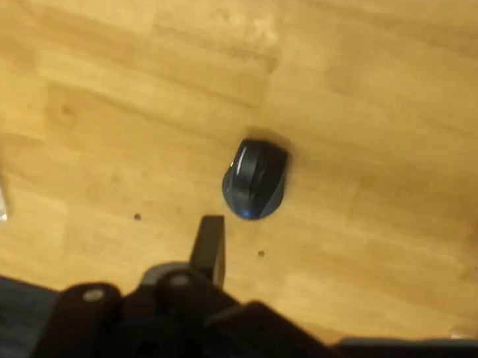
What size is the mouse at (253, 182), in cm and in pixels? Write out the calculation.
True size: about 9.1 cm
Endpoints: (248, 219), (260, 140)
Size in the image = sqrt((260 - 248)^2 + (219 - 140)^2) = 80 px
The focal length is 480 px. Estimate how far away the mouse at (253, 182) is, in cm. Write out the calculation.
Depth = focal length * true size / size in the image = 480 * 9.1 / 80 = 54.6 cm
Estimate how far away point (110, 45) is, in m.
0.505
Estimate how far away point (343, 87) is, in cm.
50.2
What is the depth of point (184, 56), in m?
0.503
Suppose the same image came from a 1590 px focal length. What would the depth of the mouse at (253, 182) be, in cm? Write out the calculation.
Depth = focal length * true size / size in the image = 1590 * 9.1 / 80 = 180.9 cm
